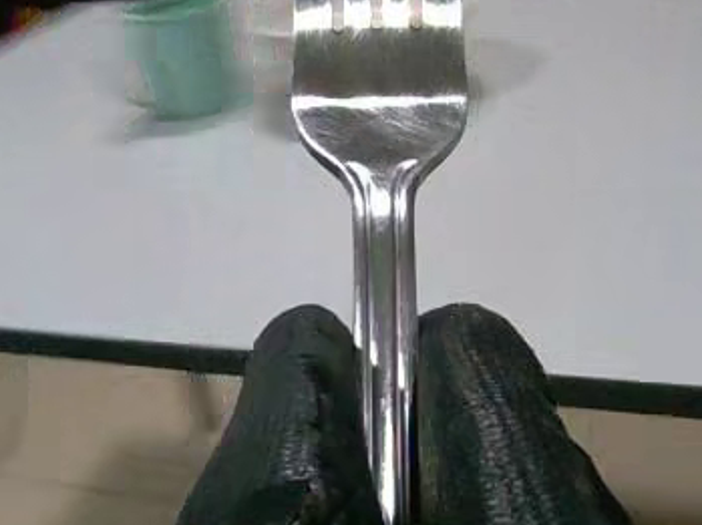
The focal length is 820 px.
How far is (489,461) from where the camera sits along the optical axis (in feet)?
0.217

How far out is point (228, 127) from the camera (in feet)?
1.799

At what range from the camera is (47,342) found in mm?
355

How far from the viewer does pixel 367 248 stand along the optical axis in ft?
0.348

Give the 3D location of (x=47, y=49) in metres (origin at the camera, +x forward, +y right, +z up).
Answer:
(0.841, -0.316, 0.221)

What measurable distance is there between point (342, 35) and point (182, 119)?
0.470 meters

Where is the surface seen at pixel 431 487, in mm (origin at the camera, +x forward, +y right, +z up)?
(69, 7, -19)

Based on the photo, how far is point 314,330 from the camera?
0.088 m

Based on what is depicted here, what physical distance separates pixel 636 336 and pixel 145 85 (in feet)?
1.292

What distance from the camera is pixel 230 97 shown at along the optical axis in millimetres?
585

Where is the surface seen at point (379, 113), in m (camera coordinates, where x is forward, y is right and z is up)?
(0.118, 0.004, 0.021)

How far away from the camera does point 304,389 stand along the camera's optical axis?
0.241ft

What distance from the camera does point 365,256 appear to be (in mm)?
105

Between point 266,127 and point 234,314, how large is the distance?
22.4 centimetres

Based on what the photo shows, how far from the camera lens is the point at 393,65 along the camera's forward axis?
0.121 metres
